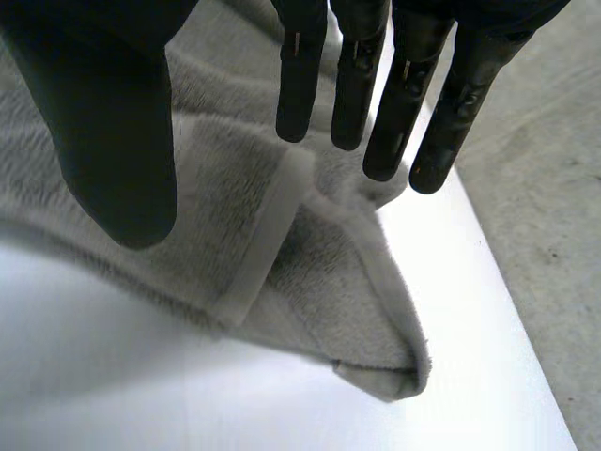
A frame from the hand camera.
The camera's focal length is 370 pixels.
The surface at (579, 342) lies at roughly 50.1 centimetres from the camera.
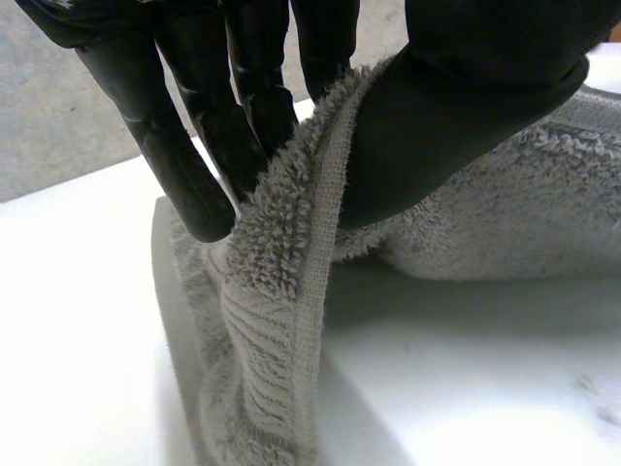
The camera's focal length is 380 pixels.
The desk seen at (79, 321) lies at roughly 28.8 centimetres from the camera.
